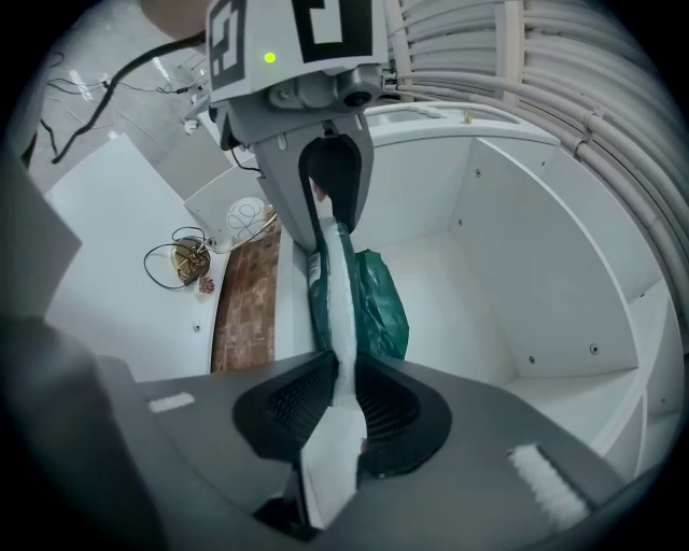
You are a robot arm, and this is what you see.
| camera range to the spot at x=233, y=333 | 45 cm. |
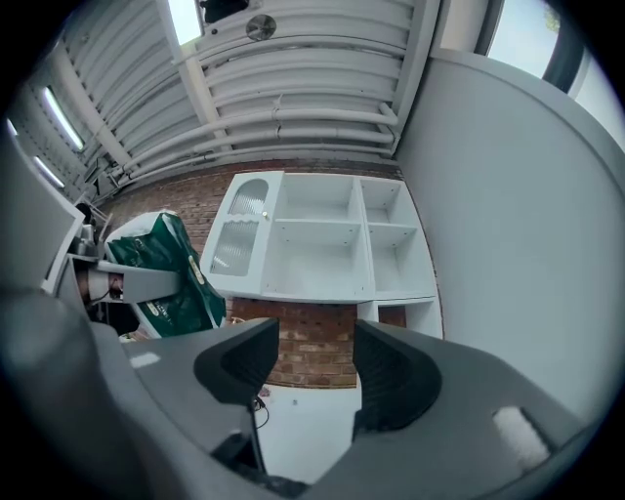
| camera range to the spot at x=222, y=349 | 5 cm. |
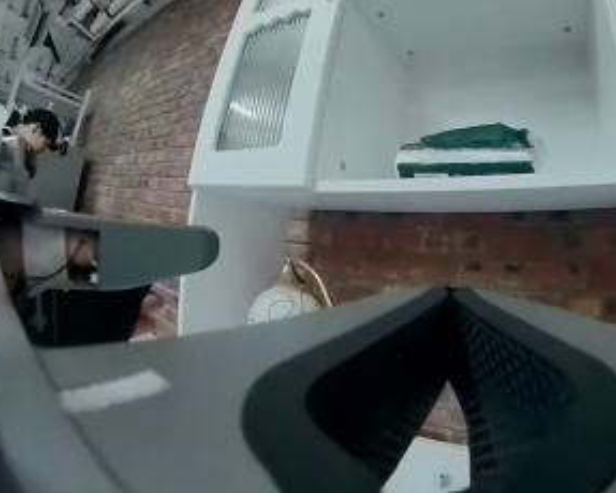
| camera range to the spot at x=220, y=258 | 66 cm. |
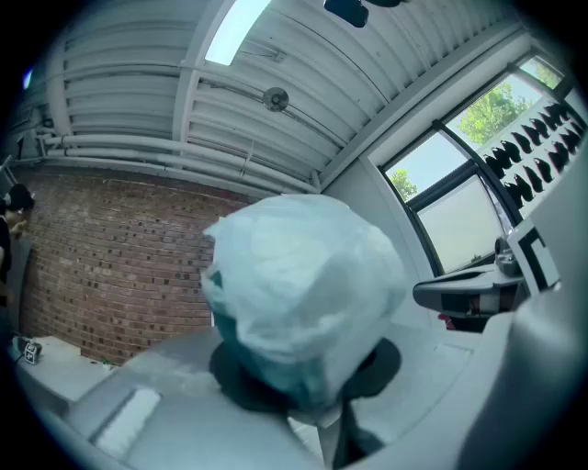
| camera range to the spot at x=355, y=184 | 148 cm. |
